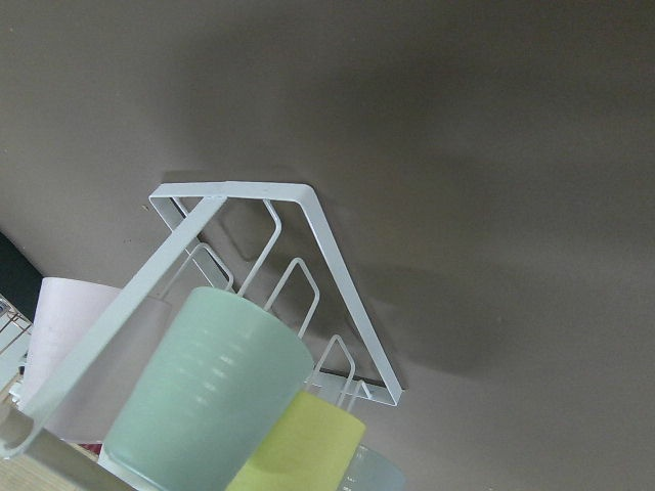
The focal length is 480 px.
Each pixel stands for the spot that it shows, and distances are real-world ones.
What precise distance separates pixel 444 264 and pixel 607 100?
4.76 inches

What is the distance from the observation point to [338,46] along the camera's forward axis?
7.84 inches

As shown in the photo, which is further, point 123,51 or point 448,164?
point 123,51

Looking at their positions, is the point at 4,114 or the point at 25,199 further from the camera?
the point at 25,199

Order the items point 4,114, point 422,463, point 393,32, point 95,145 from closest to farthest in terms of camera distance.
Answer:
1. point 393,32
2. point 95,145
3. point 4,114
4. point 422,463

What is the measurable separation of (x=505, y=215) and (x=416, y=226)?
0.157 ft

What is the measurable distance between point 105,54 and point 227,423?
208 millimetres

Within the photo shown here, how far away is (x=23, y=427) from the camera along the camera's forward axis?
198 mm

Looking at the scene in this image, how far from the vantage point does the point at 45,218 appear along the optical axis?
470 millimetres

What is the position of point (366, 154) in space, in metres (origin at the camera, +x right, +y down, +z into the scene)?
(0.019, -0.046, 0.234)

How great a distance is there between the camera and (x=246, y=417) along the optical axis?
210 mm

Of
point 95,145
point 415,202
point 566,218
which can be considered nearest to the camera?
point 566,218

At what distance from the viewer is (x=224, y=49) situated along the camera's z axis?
0.23 m

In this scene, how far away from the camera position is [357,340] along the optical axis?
372 mm

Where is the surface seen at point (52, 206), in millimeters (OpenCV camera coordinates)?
(-254, -39, 439)

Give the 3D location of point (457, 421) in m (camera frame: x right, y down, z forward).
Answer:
(0.109, 0.146, 0.400)

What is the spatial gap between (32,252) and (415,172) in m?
0.52

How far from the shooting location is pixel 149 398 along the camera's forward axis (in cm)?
20.5

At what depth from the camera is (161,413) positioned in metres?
0.20

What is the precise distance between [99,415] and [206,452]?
93 mm

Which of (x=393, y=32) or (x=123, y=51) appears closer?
(x=393, y=32)

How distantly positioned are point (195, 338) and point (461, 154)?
14.4 centimetres

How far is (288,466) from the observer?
9.89 inches
